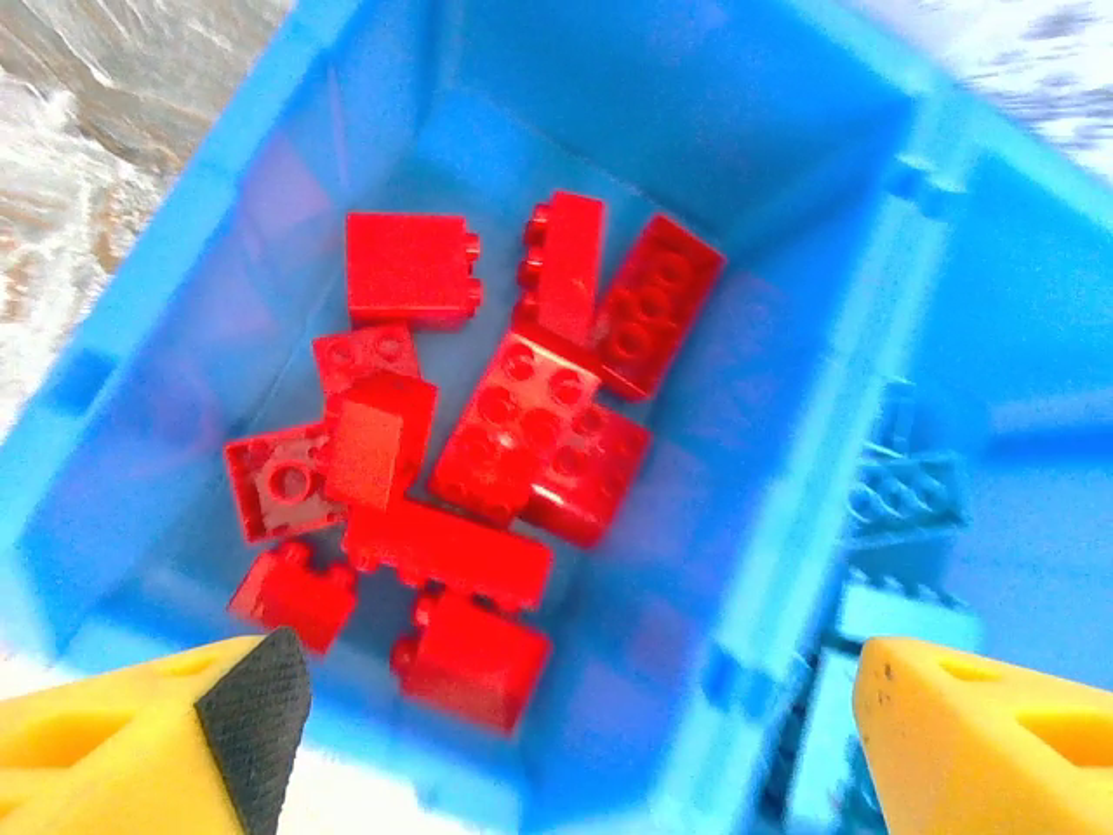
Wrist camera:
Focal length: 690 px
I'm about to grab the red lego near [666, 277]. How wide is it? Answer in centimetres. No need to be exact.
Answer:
3cm
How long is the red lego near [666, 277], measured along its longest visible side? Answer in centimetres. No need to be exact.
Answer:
7cm
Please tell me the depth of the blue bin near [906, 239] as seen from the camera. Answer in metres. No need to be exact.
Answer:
0.18m
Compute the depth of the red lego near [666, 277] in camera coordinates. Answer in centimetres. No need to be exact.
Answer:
25cm
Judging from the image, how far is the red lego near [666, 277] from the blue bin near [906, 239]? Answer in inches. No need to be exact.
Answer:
4in
